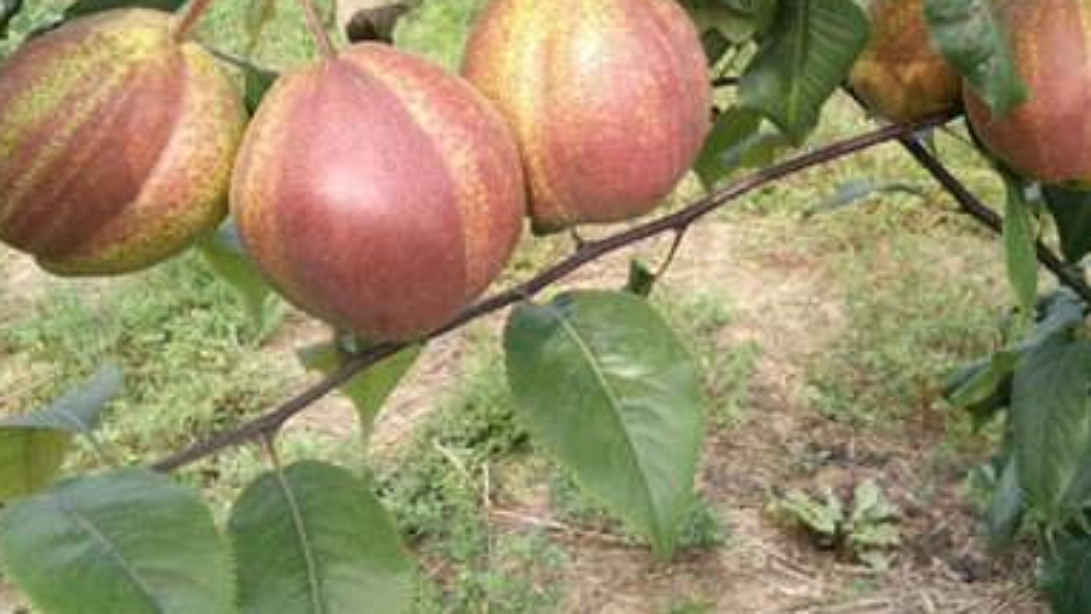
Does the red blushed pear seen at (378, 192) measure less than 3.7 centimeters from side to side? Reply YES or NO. NO.
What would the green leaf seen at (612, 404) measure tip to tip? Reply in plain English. I make the green leaf seen at (612, 404) about 8.2 centimeters.
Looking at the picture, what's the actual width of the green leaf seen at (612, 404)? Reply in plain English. Close to 5.2 centimeters.
